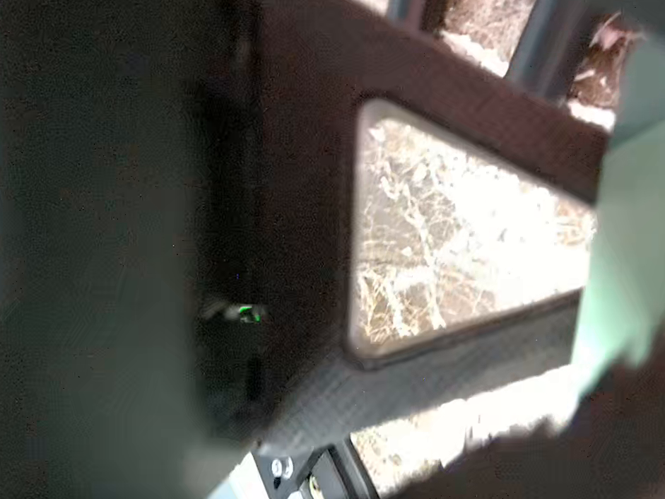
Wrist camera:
1. Camera distance of the point at [418, 316] in mm? No need to be exact.
228 mm.
2. Camera distance of the point at [387, 408] in mm? No need to be exact.
74 mm.
3. Camera distance of the point at [528, 210] in mm? No need to be exact.
182 mm.
4. Camera distance of the point at [456, 173] in mm? No need to be exact.
215 mm.
